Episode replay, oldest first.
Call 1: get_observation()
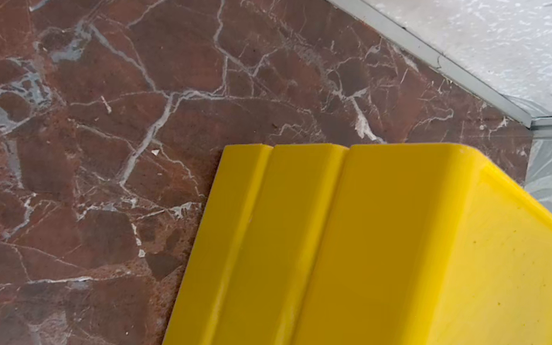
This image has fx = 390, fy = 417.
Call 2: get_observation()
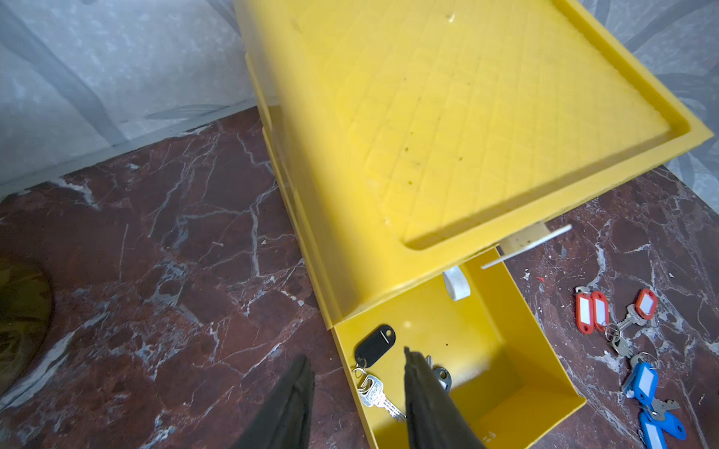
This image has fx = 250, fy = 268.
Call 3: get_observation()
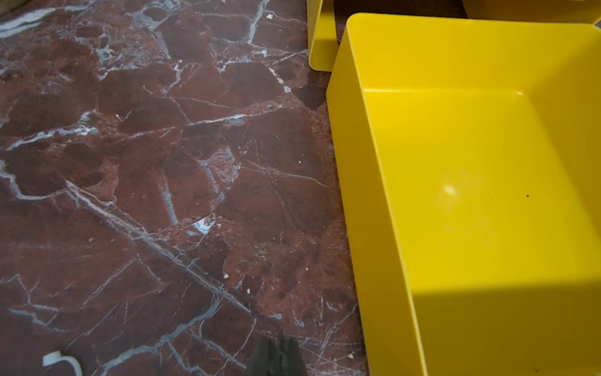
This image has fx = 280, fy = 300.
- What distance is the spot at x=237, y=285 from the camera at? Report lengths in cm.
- Around 16.1 centimeters
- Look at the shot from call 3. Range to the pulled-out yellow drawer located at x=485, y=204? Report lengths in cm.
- Around 20.8 centimeters
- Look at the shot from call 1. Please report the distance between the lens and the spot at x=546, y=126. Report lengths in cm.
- Around 75.7 centimeters
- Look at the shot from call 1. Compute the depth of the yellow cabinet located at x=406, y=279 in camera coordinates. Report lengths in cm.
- Around 16.9 centimeters
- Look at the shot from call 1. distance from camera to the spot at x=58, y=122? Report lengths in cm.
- Around 27.9 centimeters
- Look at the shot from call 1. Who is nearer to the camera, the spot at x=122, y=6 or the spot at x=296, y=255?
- The spot at x=296, y=255
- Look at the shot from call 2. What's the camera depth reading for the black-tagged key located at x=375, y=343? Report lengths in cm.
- Around 26.5 centimeters
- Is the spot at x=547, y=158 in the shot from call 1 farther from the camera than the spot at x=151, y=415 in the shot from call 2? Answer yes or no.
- Yes
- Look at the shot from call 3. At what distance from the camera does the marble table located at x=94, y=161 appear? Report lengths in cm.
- Around 17.5 centimeters
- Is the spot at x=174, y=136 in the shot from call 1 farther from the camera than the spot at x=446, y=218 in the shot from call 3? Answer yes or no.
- Yes
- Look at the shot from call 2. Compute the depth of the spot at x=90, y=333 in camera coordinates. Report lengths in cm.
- Around 23.5 centimeters
